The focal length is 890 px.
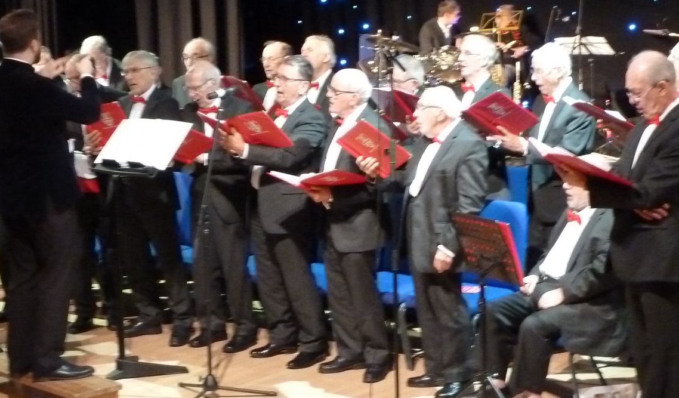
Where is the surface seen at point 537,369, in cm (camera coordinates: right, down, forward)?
(84, 73, 379)

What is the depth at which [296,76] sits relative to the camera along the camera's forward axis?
468 centimetres

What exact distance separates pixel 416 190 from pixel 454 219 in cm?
57

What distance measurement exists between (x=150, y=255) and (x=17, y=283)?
147 cm

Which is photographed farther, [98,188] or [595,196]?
[98,188]

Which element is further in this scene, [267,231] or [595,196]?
[267,231]

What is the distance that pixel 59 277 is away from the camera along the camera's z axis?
13.3 feet

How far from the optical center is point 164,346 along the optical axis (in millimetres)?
5254

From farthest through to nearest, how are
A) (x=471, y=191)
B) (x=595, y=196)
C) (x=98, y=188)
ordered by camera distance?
1. (x=98, y=188)
2. (x=471, y=191)
3. (x=595, y=196)

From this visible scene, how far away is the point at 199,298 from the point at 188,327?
0.74 ft

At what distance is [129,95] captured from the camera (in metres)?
5.28

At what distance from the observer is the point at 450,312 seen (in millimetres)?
4137

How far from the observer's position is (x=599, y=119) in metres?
4.13

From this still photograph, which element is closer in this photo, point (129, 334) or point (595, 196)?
point (595, 196)

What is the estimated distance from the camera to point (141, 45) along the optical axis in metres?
8.91

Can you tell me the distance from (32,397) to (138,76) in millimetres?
1912

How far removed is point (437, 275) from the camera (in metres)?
4.13

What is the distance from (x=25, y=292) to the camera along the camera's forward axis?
4073 mm

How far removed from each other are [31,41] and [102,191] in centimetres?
174

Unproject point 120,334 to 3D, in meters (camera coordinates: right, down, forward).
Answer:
(-1.12, 0.69, 4.55)

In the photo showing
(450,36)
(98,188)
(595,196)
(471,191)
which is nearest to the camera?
(595,196)

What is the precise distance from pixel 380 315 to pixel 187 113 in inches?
68.1

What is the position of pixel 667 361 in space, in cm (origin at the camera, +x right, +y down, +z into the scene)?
(124, 61, 336)
